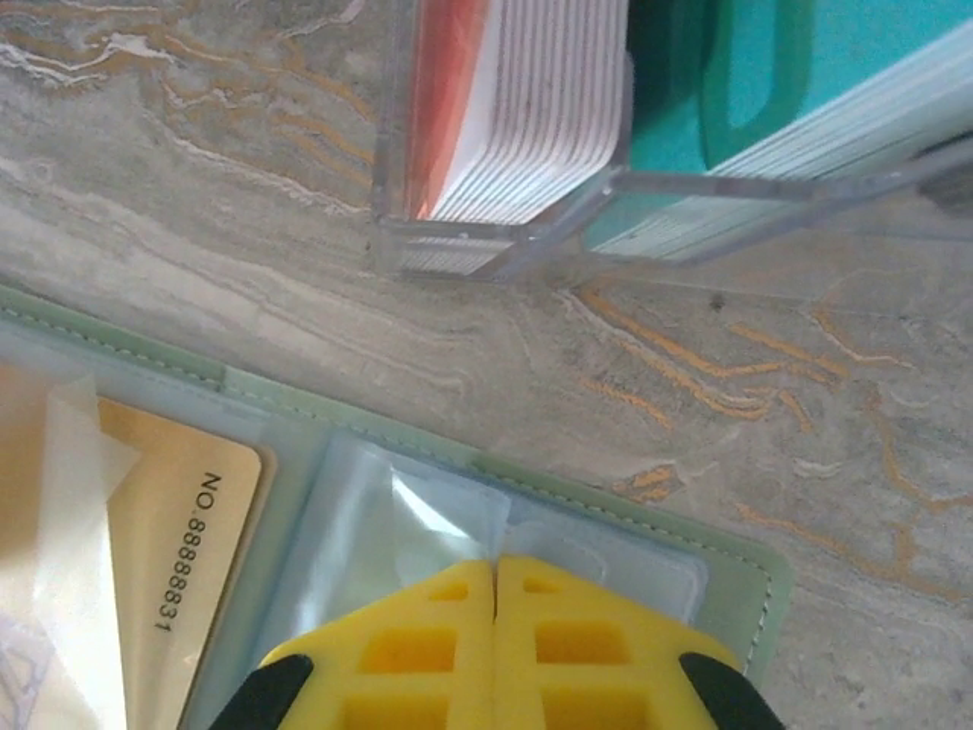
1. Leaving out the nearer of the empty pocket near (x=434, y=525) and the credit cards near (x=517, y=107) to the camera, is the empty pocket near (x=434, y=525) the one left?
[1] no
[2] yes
[2] yes
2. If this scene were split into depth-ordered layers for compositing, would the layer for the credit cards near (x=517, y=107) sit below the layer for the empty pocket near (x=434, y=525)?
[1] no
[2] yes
[1] no
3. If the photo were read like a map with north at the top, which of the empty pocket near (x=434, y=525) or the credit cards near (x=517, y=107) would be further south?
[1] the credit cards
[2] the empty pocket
[2] the empty pocket
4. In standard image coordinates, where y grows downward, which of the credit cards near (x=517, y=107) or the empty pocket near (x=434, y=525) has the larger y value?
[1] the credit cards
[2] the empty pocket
[2] the empty pocket
